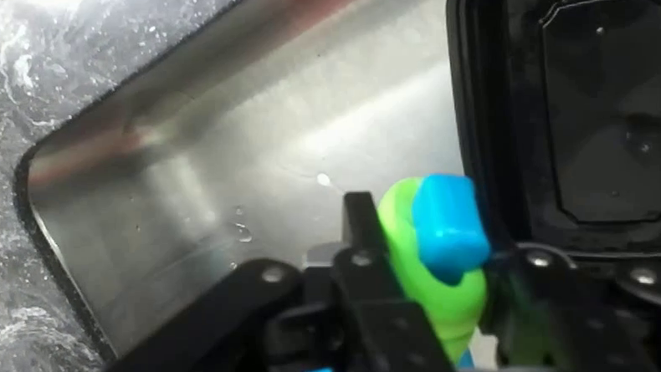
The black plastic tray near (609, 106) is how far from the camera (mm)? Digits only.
374
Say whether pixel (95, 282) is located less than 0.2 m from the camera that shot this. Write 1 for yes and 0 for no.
0
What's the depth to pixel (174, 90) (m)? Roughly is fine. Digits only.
0.40
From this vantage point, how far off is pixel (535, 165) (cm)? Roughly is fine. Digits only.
40
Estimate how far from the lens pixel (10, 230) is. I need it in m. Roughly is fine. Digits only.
0.37
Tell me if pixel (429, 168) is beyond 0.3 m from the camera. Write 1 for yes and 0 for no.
1
